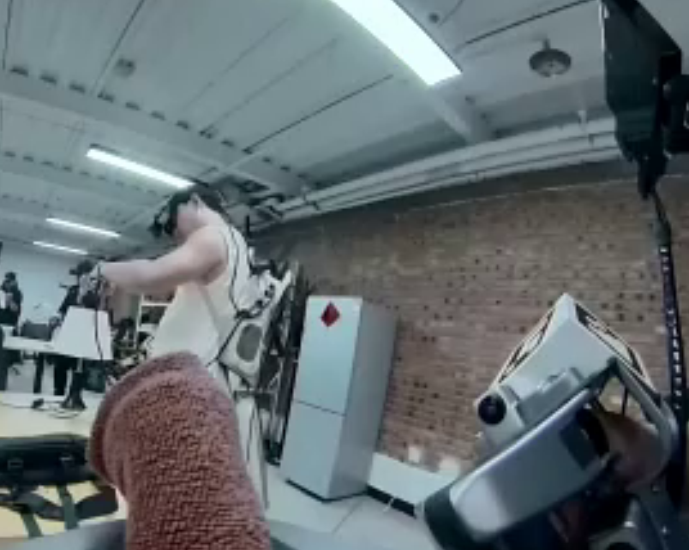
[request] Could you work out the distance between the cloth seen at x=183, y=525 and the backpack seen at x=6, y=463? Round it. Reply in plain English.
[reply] The distance separating the cloth seen at x=183, y=525 and the backpack seen at x=6, y=463 is roughly 0.7 meters.
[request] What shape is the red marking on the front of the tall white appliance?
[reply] Diamond
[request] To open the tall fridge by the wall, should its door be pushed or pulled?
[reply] Pulled
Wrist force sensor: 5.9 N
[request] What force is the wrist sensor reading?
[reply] The wrist force sensor reads 5.9 N.
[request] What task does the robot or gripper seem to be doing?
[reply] Handling a fuzzy cloth
